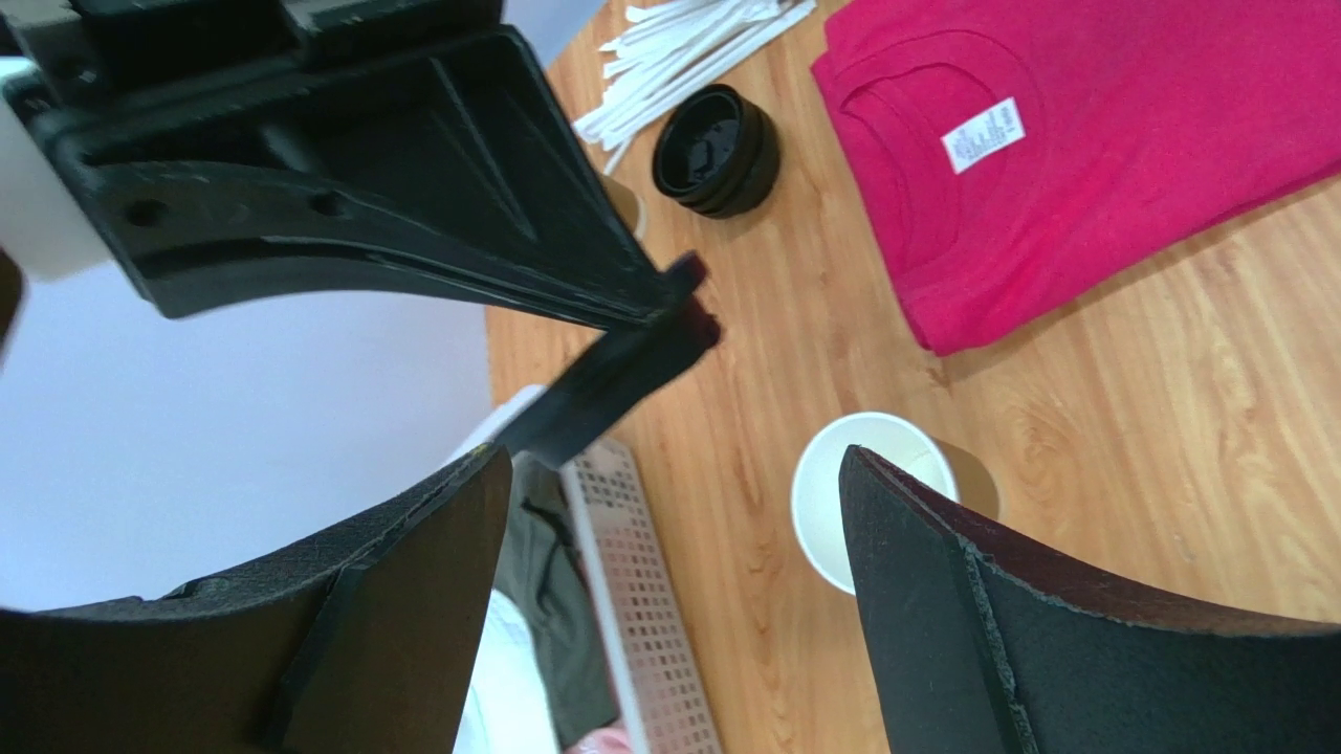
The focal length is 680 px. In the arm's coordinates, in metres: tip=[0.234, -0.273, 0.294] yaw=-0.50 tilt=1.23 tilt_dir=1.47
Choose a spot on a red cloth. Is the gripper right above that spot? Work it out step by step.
Red cloth: at (1175, 95)
Going straight down, the gripper lands at: (1098, 494)
Gap right in the image ≈ 0.054 m
Gap up in the image ≈ 0.188 m
Image right, in the arm's axes = (cos(yaw), sin(yaw)) = (cos(-0.50), sin(-0.50)) = (0.878, -0.479)
Image up, in the arm's axes = (-sin(yaw), cos(yaw)) = (0.479, 0.878)
Move = gap right × image right + gap up × image up = 0.054 × (0.878, -0.479) + 0.188 × (0.479, 0.878) = (0.137, 0.139) m
Goal = tip + move = (0.234, -0.273) + (0.137, 0.139) = (0.371, -0.134) m
Distance to move = √(0.137² + 0.139²) = 0.195 m
Lined up (within 0.02 m)? 0.195 ≥ 0.02, so no
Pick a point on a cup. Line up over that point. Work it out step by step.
Cup: at (817, 514)
Going straight down, the gripper lands at: (1098, 494)
Gap right in the image ≈ -0.108 m
Gap up in the image ≈ -0.011 m
Image right, in the arm's axes = (cos(yaw), sin(yaw)) = (cos(-0.50), sin(-0.50)) = (0.878, -0.479)
Image up, in the arm's axes = (-sin(yaw), cos(yaw)) = (0.479, 0.878)
Move = gap right × image right + gap up × image up = -0.108 × (0.878, -0.479) + (-0.011) × (0.479, 0.878) = (-0.100, 0.042) m
Goal = tip + move = (0.234, -0.273) + (-0.100, 0.042) = (0.134, -0.231) m
Distance to move = √((-0.100)² + 0.042²) = 0.108 m
Already lined up (within 0.02 m)? 0.108 ≥ 0.02, so no
